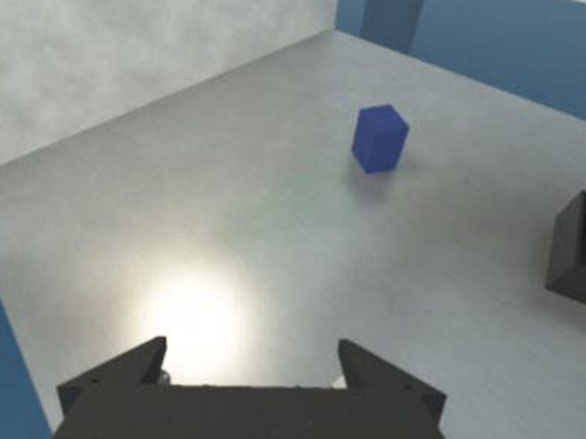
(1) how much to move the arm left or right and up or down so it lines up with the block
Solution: Correction is 17 cm right and 9 cm up.
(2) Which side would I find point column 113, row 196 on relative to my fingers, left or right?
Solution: Left, judging by the image.
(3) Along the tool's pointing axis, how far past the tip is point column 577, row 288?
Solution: About 17 cm.
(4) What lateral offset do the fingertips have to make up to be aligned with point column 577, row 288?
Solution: It's 33 cm right.
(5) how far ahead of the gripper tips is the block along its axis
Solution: 33 cm in the pointing direction.
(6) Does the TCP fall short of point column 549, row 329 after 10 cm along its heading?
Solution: yes
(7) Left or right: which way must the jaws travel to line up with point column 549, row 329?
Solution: It's right for point column 549, row 329.
